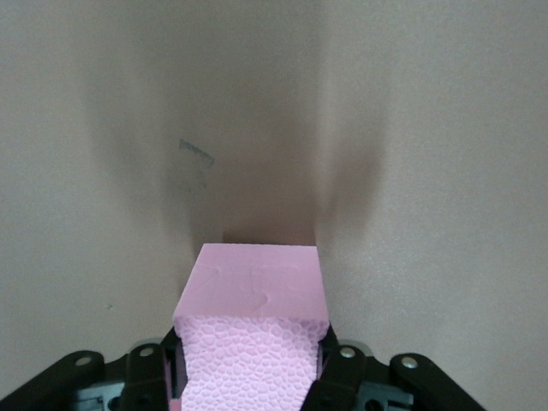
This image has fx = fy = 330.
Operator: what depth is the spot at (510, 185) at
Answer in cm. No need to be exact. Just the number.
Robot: 15
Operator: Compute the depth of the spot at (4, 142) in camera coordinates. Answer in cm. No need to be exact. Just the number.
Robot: 18
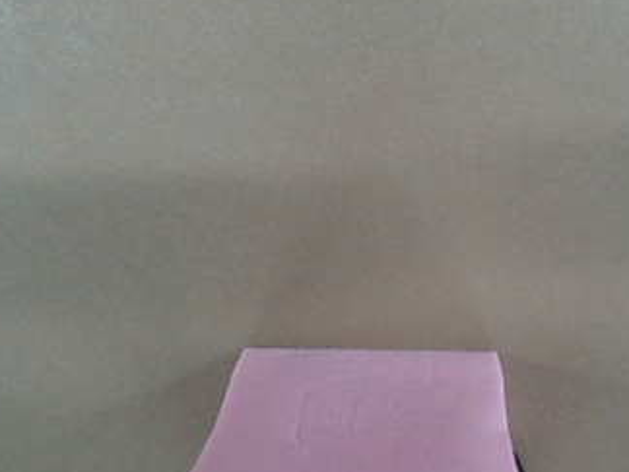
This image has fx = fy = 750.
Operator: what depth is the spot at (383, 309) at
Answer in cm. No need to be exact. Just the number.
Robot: 17
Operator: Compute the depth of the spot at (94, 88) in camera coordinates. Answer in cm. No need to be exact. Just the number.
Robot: 17
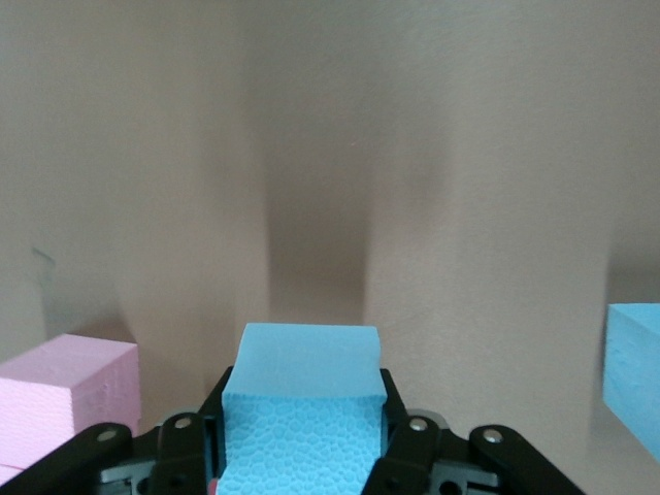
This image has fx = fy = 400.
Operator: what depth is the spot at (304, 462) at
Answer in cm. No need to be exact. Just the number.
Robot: 13
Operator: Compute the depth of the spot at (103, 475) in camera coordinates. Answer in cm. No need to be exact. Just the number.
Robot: 10
